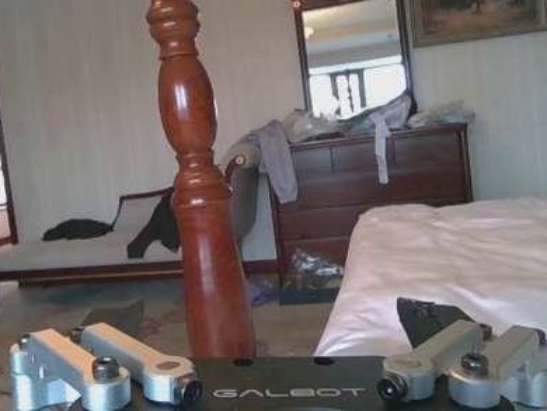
Operator: Give me the range from the camera to point 394,170. Give it in metres. Tell me briefly.
Robot: 3.2 meters, roughly.
Operator: Give me the range from the camera to point 169,32. Give it in metres. Tell me briefly.
Robot: 0.7 meters, roughly.
Operator: Give me the range from the camera to point 269,305. Give it in metres. Tell me briefly.
Robot: 3.1 meters, roughly.
Operator: Give me the range from the camera to point 519,307. Give it in metres. Tell me briefly.
Robot: 0.8 meters, roughly.
Operator: Give me the range from the camera to point 474,145. Give it in metres. Tell me briefly.
Robot: 3.6 meters, roughly.
Operator: Give me the range from the camera to point 14,73. Give it in metres. Tell me briefly.
Robot: 4.1 meters, roughly.
Operator: How far does the camera sit from point 488,261 in metres? Tell me briefly.
Robot: 1.0 meters.
